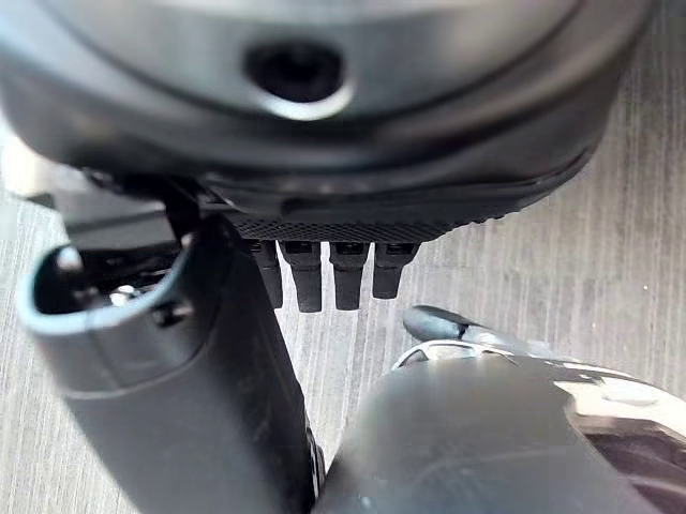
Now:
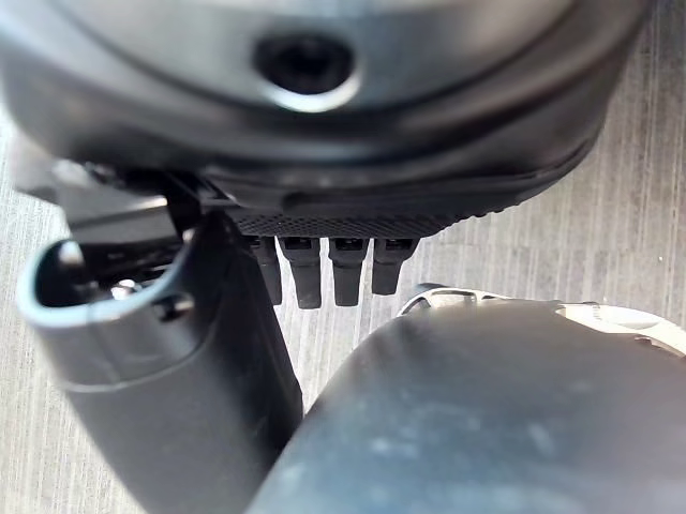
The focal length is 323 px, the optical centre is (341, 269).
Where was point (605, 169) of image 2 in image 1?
[591, 200]
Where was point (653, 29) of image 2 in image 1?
[634, 70]
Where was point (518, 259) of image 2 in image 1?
[510, 284]
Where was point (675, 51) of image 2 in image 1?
[656, 91]
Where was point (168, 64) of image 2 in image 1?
moved
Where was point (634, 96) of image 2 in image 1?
[616, 132]
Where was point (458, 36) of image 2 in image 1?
moved
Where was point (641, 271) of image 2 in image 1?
[628, 299]
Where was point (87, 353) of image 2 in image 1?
moved
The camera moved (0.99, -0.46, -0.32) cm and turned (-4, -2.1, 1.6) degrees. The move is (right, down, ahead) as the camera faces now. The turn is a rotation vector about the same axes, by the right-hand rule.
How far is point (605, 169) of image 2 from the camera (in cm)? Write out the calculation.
Match in image 1: (591, 200)
Lens distortion: small
Corrected for the turn = (591, 200) rotated by (4, 2.1, -1.6) degrees = (613, 166)
Shift in x = 613 - 605 = 8 px, too small to triangulate
Estimated depth ≈ 56.6 cm
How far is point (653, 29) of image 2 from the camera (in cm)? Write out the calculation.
Match in image 1: (634, 70)
Lens distortion: too large to triangulate
Estimated depth ≈ 54.5 cm
